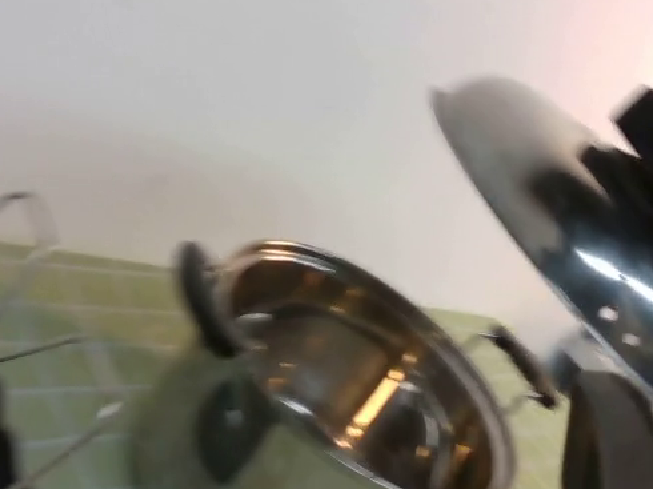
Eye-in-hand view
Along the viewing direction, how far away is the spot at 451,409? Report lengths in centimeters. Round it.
57 centimeters
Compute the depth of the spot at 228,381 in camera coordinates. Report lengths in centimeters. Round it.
45 centimeters
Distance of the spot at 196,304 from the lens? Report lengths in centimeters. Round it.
44 centimeters
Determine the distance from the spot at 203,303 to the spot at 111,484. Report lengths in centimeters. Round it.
14 centimeters
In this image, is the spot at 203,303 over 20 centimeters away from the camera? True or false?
True
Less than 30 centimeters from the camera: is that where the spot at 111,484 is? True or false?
False
